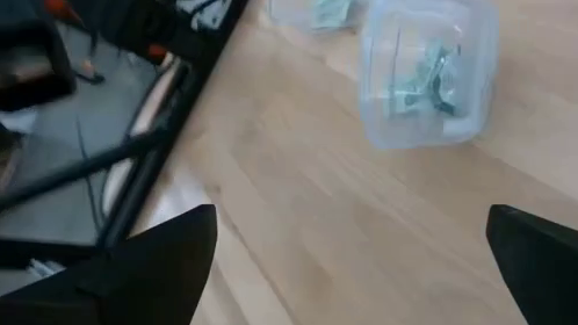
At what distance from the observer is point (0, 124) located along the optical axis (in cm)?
14.2

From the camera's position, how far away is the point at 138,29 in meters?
0.454

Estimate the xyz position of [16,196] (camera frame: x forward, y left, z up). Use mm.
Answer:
(490, 338, -42)

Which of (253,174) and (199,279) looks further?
(253,174)

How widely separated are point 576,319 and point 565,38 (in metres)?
0.200

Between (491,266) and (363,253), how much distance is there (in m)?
0.091

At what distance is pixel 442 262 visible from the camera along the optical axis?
0.753 feet

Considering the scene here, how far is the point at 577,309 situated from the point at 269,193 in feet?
1.013

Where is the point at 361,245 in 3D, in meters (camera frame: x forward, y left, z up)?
(0.277, -0.054, -0.062)

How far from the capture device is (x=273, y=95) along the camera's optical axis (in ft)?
1.333

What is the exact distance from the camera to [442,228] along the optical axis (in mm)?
235

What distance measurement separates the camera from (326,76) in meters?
0.351

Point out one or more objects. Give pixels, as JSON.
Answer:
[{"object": "tipped cup", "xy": [424, 66]}]

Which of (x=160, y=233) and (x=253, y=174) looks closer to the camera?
(x=160, y=233)

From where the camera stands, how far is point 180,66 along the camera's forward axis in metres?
0.554

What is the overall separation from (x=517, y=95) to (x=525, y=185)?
0.184 feet

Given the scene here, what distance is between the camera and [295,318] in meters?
0.307

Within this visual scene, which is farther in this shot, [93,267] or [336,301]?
[336,301]
